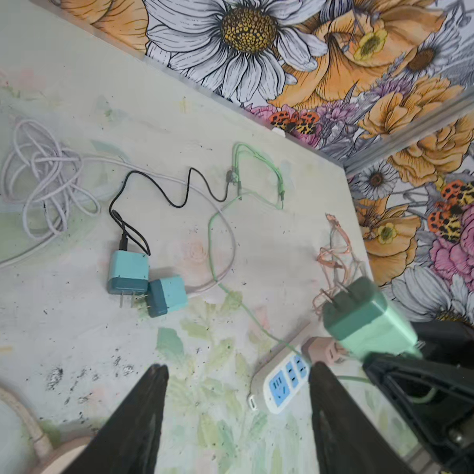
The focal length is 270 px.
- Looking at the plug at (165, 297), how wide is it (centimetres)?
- 4.8 centimeters
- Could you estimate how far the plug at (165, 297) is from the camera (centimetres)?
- 32.9 centimeters
